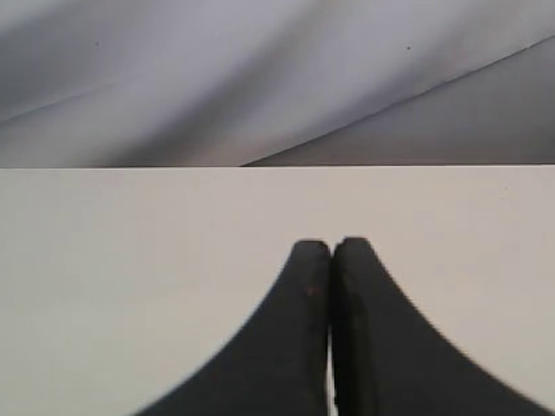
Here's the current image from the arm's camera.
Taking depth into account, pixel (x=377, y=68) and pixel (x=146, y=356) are 62.5 centimeters apart.
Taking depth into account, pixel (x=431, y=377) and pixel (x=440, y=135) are 98.2 centimeters apart.
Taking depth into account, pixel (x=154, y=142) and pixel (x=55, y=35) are 19.9 centimeters apart.
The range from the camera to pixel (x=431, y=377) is 7.3 centimeters.
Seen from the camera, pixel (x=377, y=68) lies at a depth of 95.5 centimeters.
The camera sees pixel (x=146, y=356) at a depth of 46.3 centimeters.
